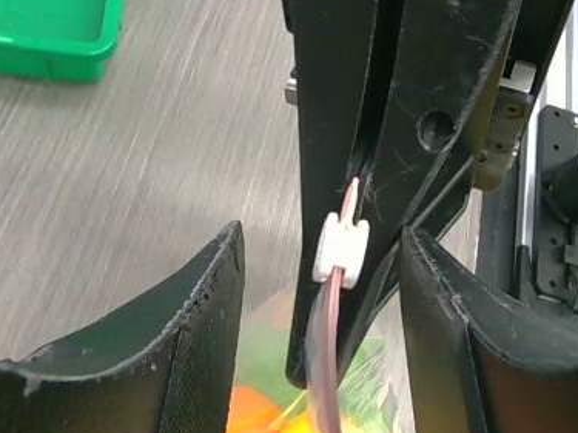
How much farther from the camera is point (85, 292) than the white slider near (342, 242)? Answer in a sentence. The camera's distance to point (85, 292) is greater than its distance to the white slider near (342, 242) by 29.6 cm.
In terms of depth, which comes first from the camera: point (430, 270) or point (116, 253)? Answer in a sentence. Of the two, point (430, 270) and point (116, 253), the one nearest the camera is point (430, 270).
Tell me which of point (108, 350) and point (179, 139) sits nearer to the lens. Answer in a sentence. In the depth comparison of point (108, 350) and point (179, 139), the closer one is point (108, 350).
From the viewpoint of this shot, is point (130, 56) under 39 cm away? Reply YES or NO. NO.
From where this photo was taken, how far away is point (264, 50)? Tell me briefly. Measured from the camera, point (264, 50) is 54.7 cm away.
Measure point (130, 56) to the white slider near (342, 242), straight line. Answer in a sentence. The distance from point (130, 56) to the white slider near (342, 242) is 42.4 cm.
How far does point (430, 270) sit from point (264, 50)? Tell me briefly. Between point (264, 50) and point (430, 270), the distance is 46.6 cm.
